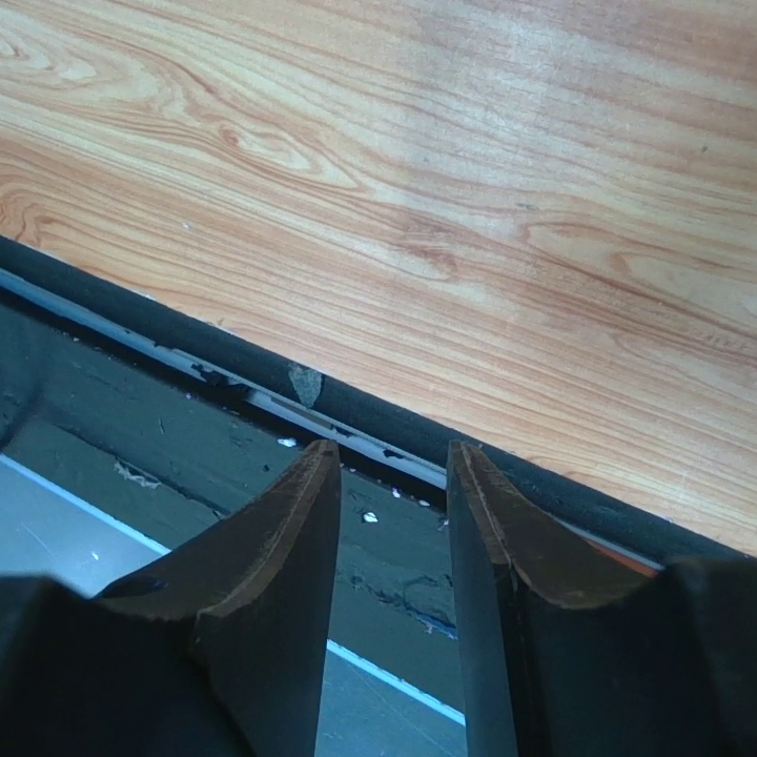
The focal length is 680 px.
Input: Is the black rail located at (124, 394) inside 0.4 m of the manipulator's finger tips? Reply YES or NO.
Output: YES
